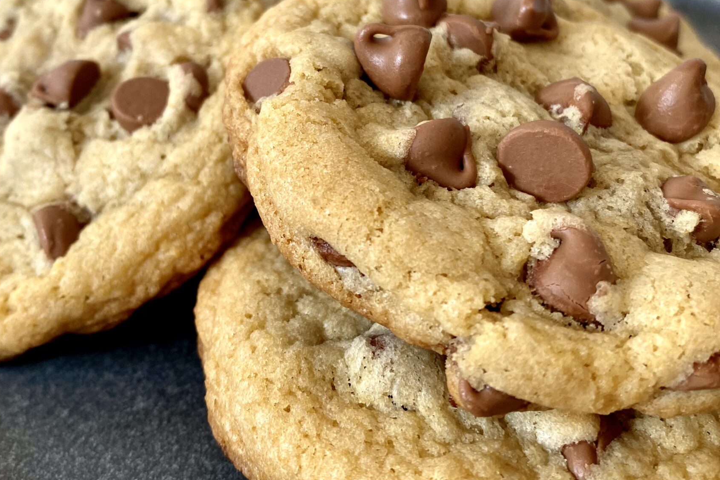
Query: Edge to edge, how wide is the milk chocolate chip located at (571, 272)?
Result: 1.1 centimeters
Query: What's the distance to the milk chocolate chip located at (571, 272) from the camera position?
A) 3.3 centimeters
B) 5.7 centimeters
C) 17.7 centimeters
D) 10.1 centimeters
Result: C) 17.7 centimeters
